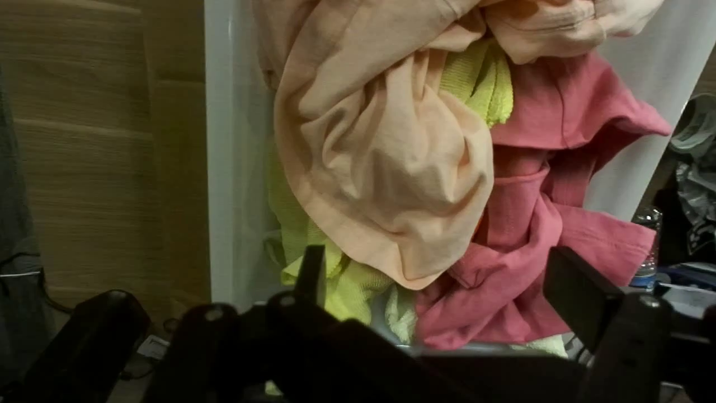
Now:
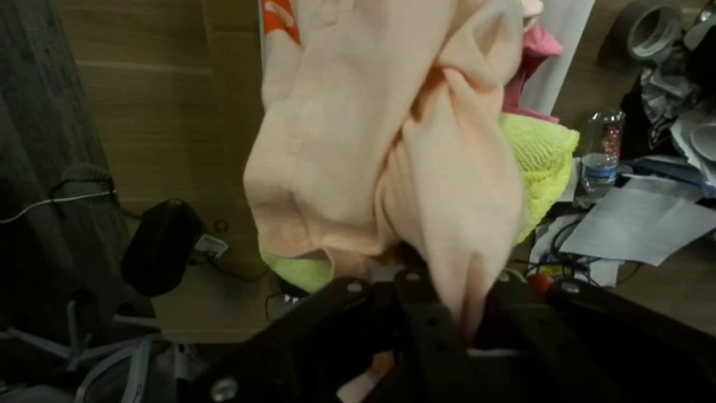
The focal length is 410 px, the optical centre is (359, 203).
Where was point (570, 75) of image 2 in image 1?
hidden
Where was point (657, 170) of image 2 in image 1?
[698, 280]
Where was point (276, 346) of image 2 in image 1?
on the gripper
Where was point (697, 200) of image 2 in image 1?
out of view
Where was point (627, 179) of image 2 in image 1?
[666, 289]
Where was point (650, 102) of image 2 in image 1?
[690, 201]
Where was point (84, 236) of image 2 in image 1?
[28, 319]
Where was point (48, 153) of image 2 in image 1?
[1, 223]
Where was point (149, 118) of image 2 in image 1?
[94, 191]
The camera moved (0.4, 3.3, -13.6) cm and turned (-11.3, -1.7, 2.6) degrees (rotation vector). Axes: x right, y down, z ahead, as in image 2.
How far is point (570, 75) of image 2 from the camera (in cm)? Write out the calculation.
Match in image 1: hidden, so can't triangulate
Depth by eye ≈ 74.7 cm
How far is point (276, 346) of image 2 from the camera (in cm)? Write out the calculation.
Match in image 1: it moves with the camera, so can't triangulate
Depth by eye ≈ 9.5 cm
